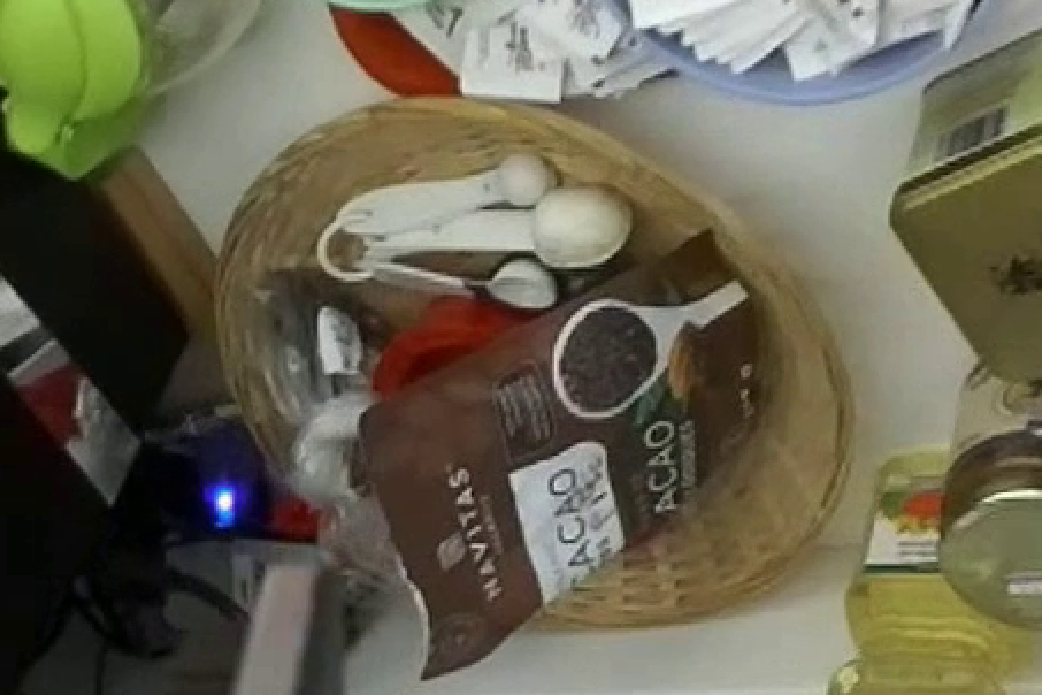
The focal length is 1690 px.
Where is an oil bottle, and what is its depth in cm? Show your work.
Location: (921, 691)
Edges: (856, 648), (1008, 674)
Span in the image = √((1008 - 856)² + (674 - 648)²) = 154 px
Actual span ≈ 6.1 cm
Depth = focal length × actual span / span in the image = 1690 × 6.1 / 154 = 66.9 cm
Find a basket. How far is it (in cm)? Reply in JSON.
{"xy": [746, 530], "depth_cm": 77.2}
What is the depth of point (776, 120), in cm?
67.7
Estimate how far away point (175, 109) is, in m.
0.789
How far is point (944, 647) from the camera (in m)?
0.696
